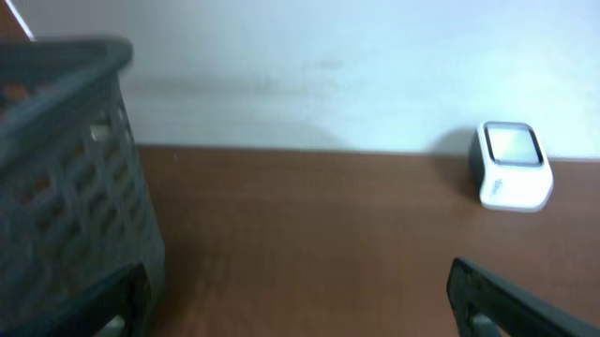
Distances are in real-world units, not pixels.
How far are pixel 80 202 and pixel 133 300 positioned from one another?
0.164 metres

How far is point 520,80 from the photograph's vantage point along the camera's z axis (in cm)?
48.7

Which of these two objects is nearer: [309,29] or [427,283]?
[427,283]

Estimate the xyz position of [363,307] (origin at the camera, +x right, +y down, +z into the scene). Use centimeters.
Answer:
(7.1, 15.8, 34.6)

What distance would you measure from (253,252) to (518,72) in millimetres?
497

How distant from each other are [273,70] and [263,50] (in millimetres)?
38

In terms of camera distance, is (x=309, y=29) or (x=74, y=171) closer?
(x=74, y=171)

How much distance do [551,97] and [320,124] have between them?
39.0cm

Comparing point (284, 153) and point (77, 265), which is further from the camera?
point (284, 153)

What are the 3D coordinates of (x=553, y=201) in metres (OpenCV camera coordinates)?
(0.390, 0.050, 0.466)

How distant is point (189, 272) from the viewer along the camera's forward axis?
395 mm

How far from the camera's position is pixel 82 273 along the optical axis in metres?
0.218

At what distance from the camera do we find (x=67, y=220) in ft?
0.656

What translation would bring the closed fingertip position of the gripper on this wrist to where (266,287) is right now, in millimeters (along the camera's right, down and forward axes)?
(-41, 112, 277)

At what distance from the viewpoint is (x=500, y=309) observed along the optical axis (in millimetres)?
71

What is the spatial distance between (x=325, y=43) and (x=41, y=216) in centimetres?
44.2

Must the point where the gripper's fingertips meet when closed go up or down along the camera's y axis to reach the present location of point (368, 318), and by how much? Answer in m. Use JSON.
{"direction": "down", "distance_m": 0.132}

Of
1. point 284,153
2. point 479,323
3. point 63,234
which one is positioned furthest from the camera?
point 284,153

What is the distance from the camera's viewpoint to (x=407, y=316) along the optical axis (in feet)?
1.099

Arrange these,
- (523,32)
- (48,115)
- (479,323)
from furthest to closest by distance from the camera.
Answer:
(523,32)
(48,115)
(479,323)

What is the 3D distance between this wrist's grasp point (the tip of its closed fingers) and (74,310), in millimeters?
57

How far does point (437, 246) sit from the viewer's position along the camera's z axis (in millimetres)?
410

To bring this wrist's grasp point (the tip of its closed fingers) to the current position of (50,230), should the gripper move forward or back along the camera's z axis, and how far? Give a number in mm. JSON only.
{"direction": "forward", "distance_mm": 91}

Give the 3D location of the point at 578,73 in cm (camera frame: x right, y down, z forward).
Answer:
(43.3, -14.9, 47.0)

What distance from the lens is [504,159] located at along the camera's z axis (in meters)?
0.450

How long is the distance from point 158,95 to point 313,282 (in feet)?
1.540

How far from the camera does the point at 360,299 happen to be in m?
0.355
